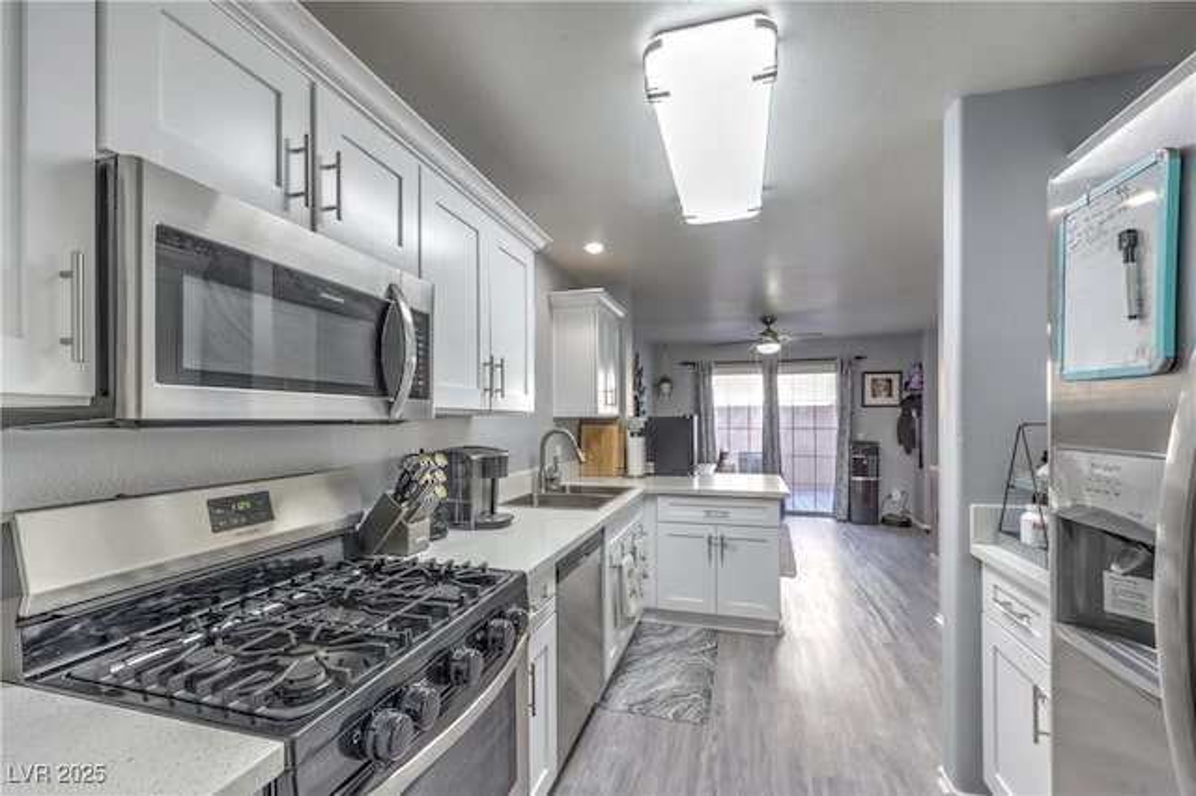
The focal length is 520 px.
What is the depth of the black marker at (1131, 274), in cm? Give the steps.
Edge pixels: (1127, 228), (1134, 320)
True size across the view: about 14.9 cm
Apparent size = sqrt((1134 - 1127)^2 + (320 - 228)^2) = 92 px
Distance = focal length * true size / apparent size = 520 * 14.9 / 92 = 84.2 cm
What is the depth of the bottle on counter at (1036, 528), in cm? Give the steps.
Edge pixels: (1035, 503), (1033, 547)
True size across the view: about 13.5 cm
Apparent size = sqrt((1035 - 1033)^2 + (547 - 503)^2) = 44 px
Distance = focal length * true size / apparent size = 520 * 13.5 / 44 = 159.5 cm
